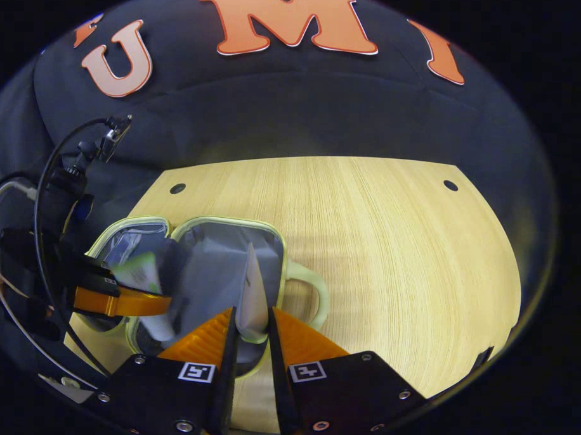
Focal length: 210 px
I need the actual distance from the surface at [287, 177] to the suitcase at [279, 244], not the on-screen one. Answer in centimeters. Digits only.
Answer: 29.9
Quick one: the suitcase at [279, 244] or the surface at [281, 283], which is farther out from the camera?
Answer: suitcase at [279, 244]
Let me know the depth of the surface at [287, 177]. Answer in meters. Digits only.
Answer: 0.563
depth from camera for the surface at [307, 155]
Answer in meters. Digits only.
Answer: 0.612
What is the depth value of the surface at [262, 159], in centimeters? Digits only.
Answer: 65.5
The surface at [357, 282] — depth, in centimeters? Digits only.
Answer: 32.3
